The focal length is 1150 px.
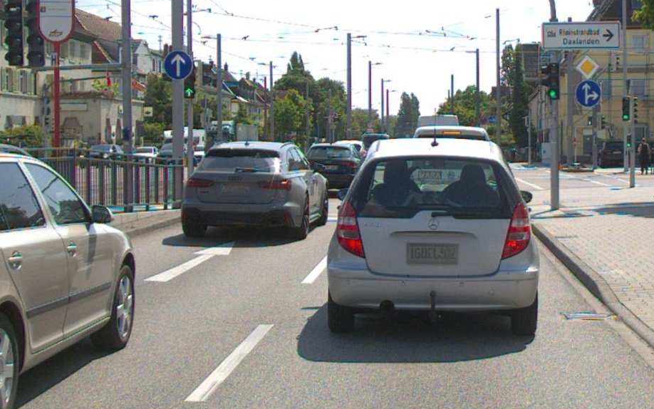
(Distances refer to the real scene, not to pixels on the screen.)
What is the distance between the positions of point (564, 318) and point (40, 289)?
5166 mm

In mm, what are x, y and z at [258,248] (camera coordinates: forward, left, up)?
(16744, 960, -597)

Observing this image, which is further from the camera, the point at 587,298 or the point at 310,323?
the point at 587,298

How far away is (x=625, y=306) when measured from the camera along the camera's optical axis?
10.9m

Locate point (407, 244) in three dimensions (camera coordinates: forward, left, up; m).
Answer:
(8.88, -0.62, -0.30)

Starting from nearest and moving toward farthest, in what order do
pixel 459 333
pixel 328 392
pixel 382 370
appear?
1. pixel 328 392
2. pixel 382 370
3. pixel 459 333

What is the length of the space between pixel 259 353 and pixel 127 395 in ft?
5.65

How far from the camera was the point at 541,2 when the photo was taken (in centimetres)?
2561

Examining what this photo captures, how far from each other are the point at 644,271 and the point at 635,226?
6.36m

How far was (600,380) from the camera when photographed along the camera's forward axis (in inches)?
298

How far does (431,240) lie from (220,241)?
368 inches

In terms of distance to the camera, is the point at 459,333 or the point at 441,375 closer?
the point at 441,375

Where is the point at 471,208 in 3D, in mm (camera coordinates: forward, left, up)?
(9924, -1254, -34)

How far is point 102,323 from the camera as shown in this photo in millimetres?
8361

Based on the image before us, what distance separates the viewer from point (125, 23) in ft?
67.8

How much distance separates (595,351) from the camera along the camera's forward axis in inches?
342

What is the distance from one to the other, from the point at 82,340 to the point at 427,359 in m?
2.43

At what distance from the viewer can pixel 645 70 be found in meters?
76.6

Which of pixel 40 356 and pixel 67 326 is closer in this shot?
pixel 40 356

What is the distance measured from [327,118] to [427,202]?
211 ft

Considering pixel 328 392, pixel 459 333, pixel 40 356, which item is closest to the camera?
pixel 40 356

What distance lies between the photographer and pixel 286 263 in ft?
49.0

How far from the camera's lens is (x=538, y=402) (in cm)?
686
